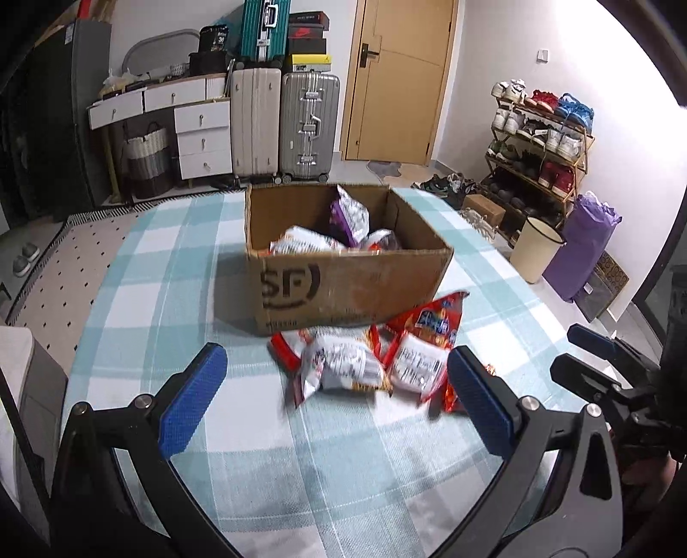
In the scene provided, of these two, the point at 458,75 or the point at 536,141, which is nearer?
the point at 536,141

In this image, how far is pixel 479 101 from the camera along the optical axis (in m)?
1.945

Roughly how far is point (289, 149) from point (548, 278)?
6.691ft

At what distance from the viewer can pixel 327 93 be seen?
1427mm

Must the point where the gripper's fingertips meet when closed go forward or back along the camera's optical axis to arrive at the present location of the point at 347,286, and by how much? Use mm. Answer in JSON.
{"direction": "forward", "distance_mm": 150}

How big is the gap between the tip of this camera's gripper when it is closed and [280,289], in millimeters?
148

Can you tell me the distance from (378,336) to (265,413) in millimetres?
159

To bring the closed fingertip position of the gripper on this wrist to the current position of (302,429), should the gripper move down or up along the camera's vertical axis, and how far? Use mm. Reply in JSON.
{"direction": "down", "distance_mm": 121}

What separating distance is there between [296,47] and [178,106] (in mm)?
870

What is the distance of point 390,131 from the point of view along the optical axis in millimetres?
2358

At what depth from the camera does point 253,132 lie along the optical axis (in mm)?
1485

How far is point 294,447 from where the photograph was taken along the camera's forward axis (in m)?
0.210

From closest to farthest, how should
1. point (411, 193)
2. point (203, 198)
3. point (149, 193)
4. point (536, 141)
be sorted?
1. point (203, 198)
2. point (411, 193)
3. point (536, 141)
4. point (149, 193)

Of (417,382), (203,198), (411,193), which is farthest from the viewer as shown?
(411,193)

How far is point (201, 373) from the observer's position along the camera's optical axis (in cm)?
8.2

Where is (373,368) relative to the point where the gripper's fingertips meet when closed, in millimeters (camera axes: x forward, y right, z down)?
(114, 33, 60)

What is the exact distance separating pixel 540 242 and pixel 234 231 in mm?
1608

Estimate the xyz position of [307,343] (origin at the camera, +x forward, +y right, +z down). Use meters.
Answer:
(0.266, -0.033, 0.075)

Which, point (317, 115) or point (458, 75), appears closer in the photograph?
point (317, 115)

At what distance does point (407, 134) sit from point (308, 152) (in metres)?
1.350

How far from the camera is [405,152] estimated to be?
2567mm

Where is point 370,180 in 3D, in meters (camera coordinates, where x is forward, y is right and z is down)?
(2.027, 0.249, -0.726)

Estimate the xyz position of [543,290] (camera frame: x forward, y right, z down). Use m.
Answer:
(1.399, 1.384, 0.131)

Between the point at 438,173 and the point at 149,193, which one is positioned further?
the point at 438,173

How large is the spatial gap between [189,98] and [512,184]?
2.427 metres

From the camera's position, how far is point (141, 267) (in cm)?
36.6

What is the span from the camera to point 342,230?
37.7cm
